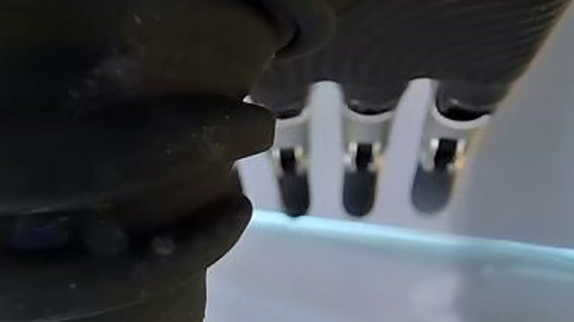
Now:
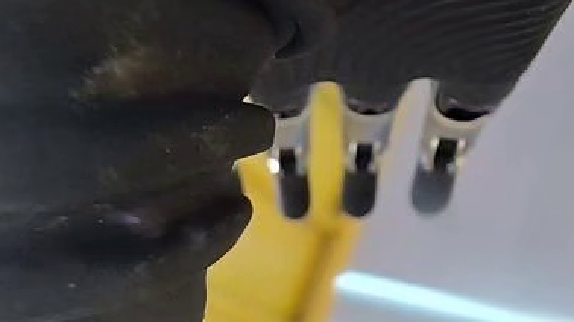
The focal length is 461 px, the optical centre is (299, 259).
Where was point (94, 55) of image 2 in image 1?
on the gripper
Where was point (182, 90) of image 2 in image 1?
on the gripper
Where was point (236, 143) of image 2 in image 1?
on the gripper
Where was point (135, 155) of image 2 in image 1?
on the gripper
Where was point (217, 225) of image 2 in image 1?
on the gripper
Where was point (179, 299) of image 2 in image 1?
on the gripper
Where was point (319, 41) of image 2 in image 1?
on the gripper
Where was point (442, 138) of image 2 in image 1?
on the gripper
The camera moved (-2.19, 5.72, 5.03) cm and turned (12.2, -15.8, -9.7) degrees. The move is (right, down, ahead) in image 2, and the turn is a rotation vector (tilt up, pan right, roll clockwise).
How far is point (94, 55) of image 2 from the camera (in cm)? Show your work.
In image 1: it moves with the camera, so can't triangulate
Estimated depth ~ 4.8 cm
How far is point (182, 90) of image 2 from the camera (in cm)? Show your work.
In image 1: it moves with the camera, so can't triangulate
Estimated depth ~ 5.7 cm
